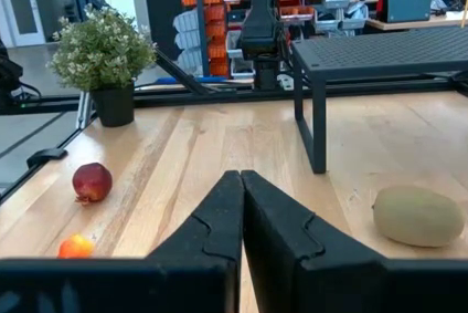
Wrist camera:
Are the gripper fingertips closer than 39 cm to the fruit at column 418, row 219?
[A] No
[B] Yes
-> B
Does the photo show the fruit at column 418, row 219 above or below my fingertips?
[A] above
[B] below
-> B
